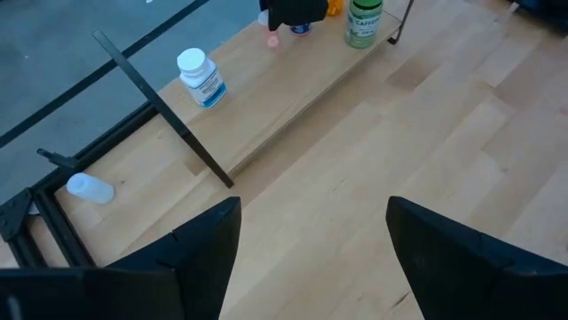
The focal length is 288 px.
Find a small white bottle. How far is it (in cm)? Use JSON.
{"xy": [90, 188], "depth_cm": 41.5}
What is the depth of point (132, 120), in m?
0.497
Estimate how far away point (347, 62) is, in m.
0.472
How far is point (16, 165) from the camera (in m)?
1.508
